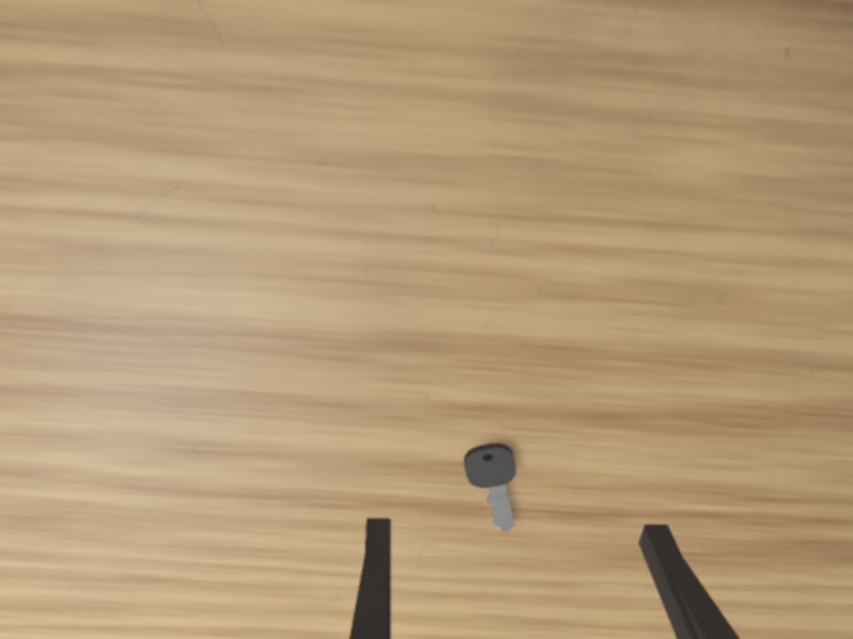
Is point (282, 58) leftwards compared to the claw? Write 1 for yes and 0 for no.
1
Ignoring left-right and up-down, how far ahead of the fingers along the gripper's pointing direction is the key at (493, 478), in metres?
0.088 metres
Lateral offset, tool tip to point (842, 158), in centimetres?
10.7 centimetres to the right
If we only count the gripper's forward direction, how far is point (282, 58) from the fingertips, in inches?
3.6 inches
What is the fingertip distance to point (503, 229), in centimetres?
9.9 centimetres
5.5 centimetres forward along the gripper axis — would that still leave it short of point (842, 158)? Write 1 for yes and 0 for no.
1
